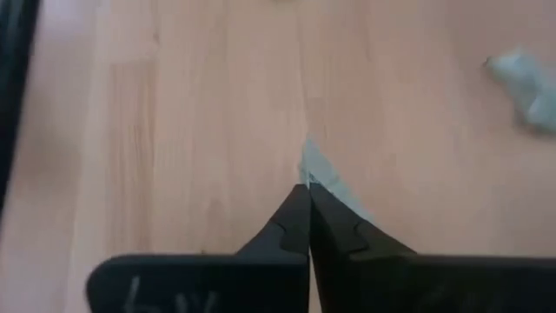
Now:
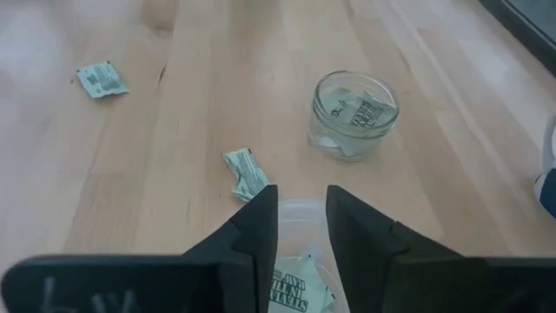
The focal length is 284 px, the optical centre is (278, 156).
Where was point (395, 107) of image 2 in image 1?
out of view
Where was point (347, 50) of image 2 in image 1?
out of view
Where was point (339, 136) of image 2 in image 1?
out of view
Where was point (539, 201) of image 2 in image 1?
out of view
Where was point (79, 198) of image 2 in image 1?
[311, 139]
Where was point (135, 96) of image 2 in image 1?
out of view
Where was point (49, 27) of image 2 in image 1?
out of view
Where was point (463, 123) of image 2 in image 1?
out of view
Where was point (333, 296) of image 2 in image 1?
out of view
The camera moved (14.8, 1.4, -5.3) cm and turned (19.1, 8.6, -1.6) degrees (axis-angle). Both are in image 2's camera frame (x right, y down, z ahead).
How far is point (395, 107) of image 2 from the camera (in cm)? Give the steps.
In image 1: out of view, so can't triangulate
Estimated depth ≈ 22.5 cm
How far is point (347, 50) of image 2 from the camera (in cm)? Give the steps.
In image 1: out of view, so can't triangulate
Estimated depth ≈ 36.0 cm
